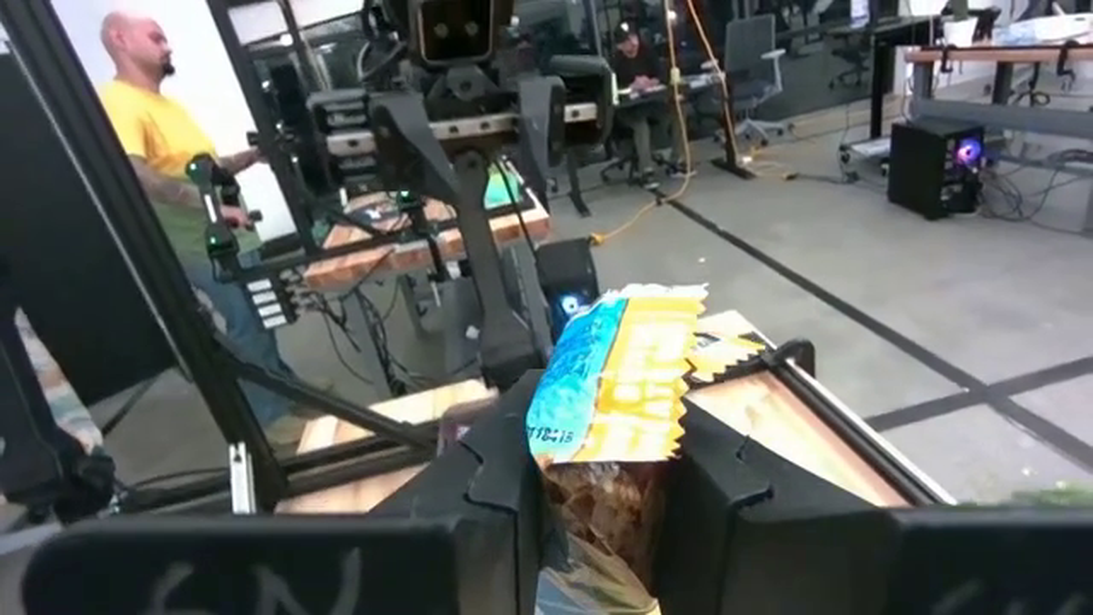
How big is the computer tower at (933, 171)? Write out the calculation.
True size ≈ 53.8 cm
Opposite edges: (929, 219), (939, 121)
Size in the image = √((939 − 929)² + (219 − 121)²) = 99 px
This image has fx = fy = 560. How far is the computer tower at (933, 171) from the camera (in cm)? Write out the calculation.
Depth = focal length × true size / size in the image = 560 × 53.8 / 99 = 304.3 cm
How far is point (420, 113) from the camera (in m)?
0.311
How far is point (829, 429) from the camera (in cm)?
67.8
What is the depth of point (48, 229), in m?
2.642
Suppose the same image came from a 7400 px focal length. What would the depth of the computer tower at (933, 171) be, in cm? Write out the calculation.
Depth = focal length × true size / size in the image = 7400 × 53.8 / 99 = 4021.4 cm
